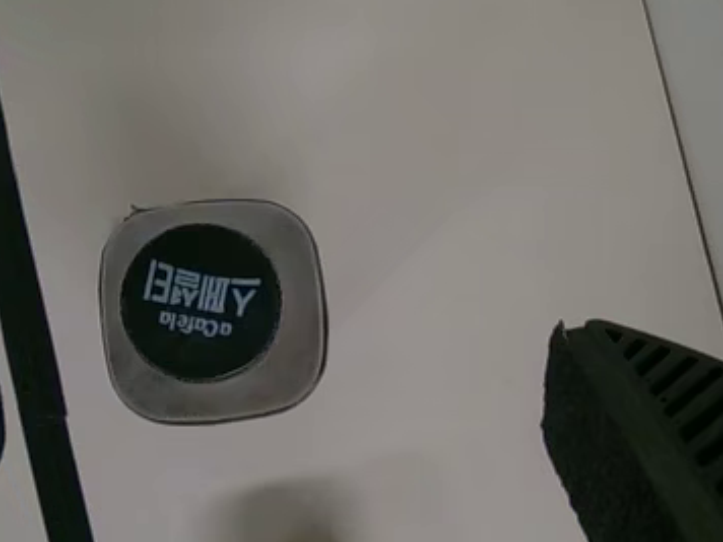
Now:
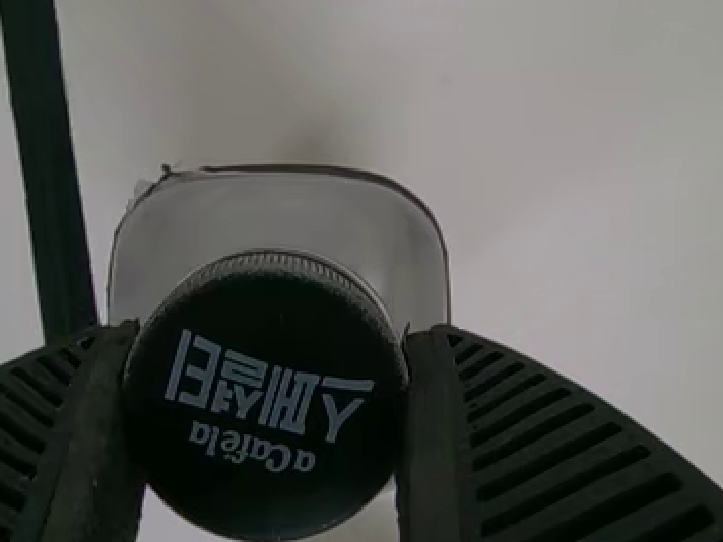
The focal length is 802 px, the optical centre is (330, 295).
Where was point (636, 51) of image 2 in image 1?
[457, 95]
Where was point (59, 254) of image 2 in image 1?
[18, 301]
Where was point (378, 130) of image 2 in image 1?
[264, 176]
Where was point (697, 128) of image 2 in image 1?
[514, 148]
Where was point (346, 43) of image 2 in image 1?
[231, 113]
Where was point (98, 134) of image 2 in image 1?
[43, 203]
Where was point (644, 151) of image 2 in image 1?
[476, 169]
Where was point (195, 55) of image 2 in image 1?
[115, 134]
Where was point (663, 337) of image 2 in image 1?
[516, 314]
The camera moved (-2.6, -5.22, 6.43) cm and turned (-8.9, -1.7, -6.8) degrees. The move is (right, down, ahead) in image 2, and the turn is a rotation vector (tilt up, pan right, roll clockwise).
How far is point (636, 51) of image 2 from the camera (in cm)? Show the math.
In image 1: (457, 95)
Lens distortion: small
With the camera's turn undone = (457, 95) rotated by (8.9, 1.7, 6.8) degrees = (521, -26)
Parallax in x = 521 − 636 = -115 px
Pixels from centre = 521 − 330 = 191 px
Depth = (focal length × move right − pixels from centre × move ahead) ÷ parallax = (802 × (-2.6) − 191 × 6.43) ÷ (-115) = (-2085.2 − 1228.13) ÷ (-115) = -3313.33 ÷ (-115) = 28.8 cm
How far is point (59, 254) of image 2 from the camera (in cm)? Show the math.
In image 1: (18, 301)
Lens distortion: small
With the camera's turn undone = (18, 301) rotated by (8.9, 1.7, 6.8) degrees = (50, 140)
Parallax in y = 140 − 254 = -114 px
Pixels from centre = 140 − 295 = -155 px
Depth = (focal length × move down − pixels from centre × move ahead) ÷ parallax = (802 × (-5.22) − (-155) × 6.43) ÷ (-114) = (-4186.44 − (-996.65)) ÷ (-114) = -3189.79 ÷ (-114) = 28.0 cm
